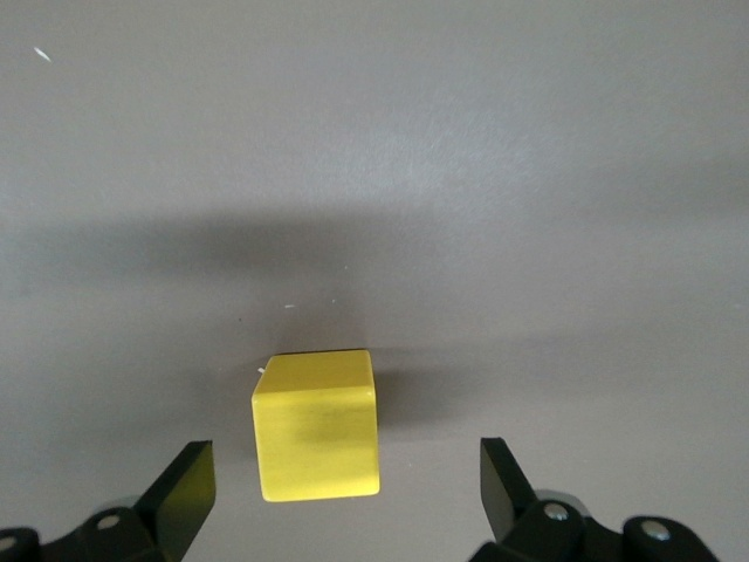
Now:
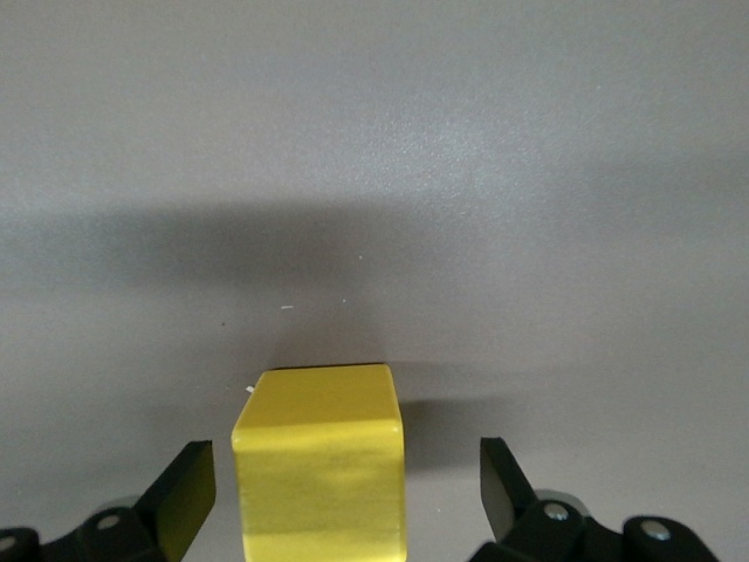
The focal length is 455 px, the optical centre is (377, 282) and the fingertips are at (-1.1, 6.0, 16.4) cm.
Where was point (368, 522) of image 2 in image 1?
[351, 461]
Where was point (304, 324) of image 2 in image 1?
[303, 319]
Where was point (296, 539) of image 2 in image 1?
[299, 474]
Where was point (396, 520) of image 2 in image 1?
[371, 460]
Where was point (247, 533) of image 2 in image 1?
[263, 470]
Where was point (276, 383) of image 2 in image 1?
[282, 365]
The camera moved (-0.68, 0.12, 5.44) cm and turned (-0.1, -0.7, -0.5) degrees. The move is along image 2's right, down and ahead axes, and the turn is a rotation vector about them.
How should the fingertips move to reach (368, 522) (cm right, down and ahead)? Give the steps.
In image 1: (351, 461)
Lens distortion: small
Corrected for the turn = (351, 461) rotated by (0.1, 0.7, 0.5) degrees = (355, 460)
Disparity in y = 460 − 522 = -62 px
Pixels from centre = 460 − 282 = 178 px
Depth = (focal length × move down − pixels from centre × move ahead) / disparity = (455 × 0.12 − 178 × 5.44) / (-62) = (54.6 − 968.32) / (-62) = -913.72 / (-62) = 14.7 cm
Right of the camera = (x − centre x) × depth / focal length = (368 − 377) × 14.7 / 455 = -0.3 cm
Down from the camera = (y − centre y) × depth / focal length = (522 − 282) × 14.7 / 455 = 7.8 cm
From the fingertips = (right, down, depth) − fingertips = (-0.3, 7.8, 14.7) − (-1.1, 6.0, 16.4) = (0.8, 1.8, -1.7) cm
Would the fingertips close on that exact spot? maybe
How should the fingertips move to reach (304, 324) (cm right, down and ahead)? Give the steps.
In image 1: (303, 319)
Lens distortion: small
Corrected for the turn = (303, 319) rotated by (0.1, 0.7, 0.5) degrees = (308, 318)
Disparity in y = 318 − 324 = -6 px, too small to triangulate
Depth ≈ 17.8 cm
Right of the camera = (x − centre x) × depth / focal length = (304 − 377) × 17.8 / 455 = -2.9 cm
Down from the camera = (y − centre y) × depth / focal length = (324 − 282) × 17.8 / 455 = 1.6 cm
From the fingertips = (right, down, depth) − fingertips = (-2.9, 1.6, 17.8) − (-1.1, 6.0, 16.4) = (-1.8, -4.4, 1.4) cm
Would the fingertips close on that exact spot? no
